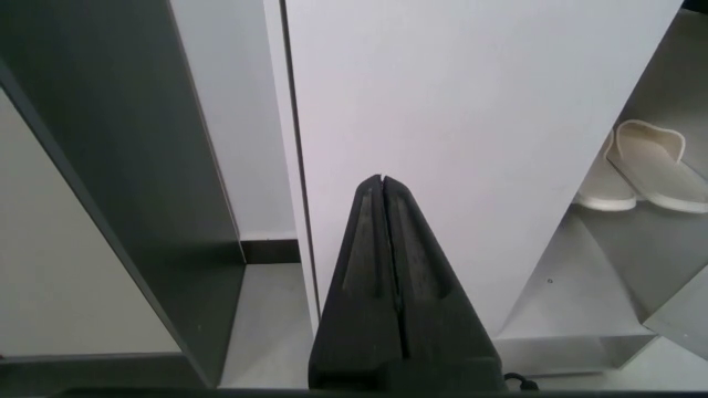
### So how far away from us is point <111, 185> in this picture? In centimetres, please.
Roughly 34.8 centimetres.

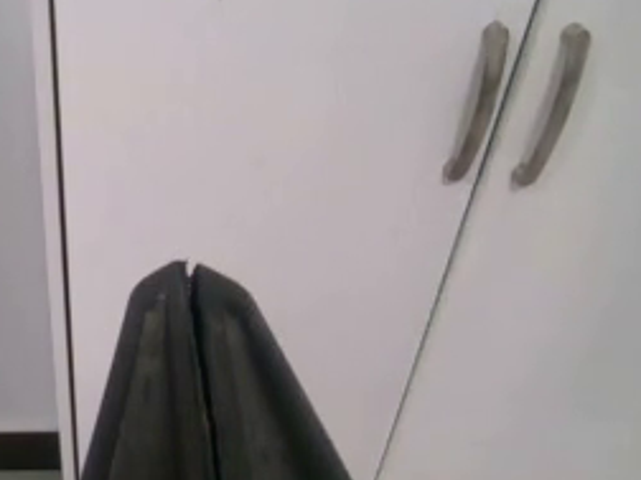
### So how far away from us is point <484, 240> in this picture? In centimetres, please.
Roughly 56.8 centimetres.

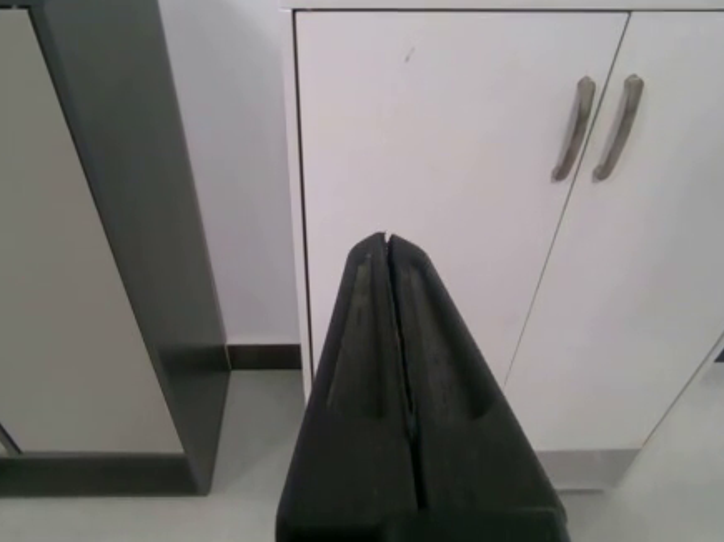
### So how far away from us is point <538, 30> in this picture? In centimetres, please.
Roughly 41.6 centimetres.

